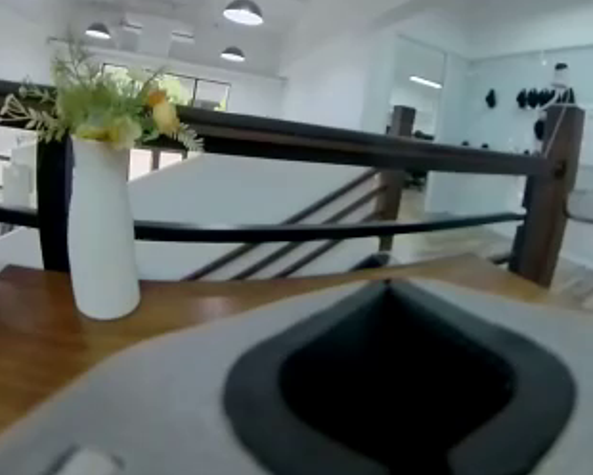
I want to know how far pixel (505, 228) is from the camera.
about 289 centimetres
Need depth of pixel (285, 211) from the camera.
about 206 centimetres
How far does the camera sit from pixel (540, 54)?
about 199 centimetres
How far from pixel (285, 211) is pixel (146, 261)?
about 96 centimetres
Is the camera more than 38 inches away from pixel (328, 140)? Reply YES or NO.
NO
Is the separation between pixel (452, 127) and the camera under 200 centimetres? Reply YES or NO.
NO
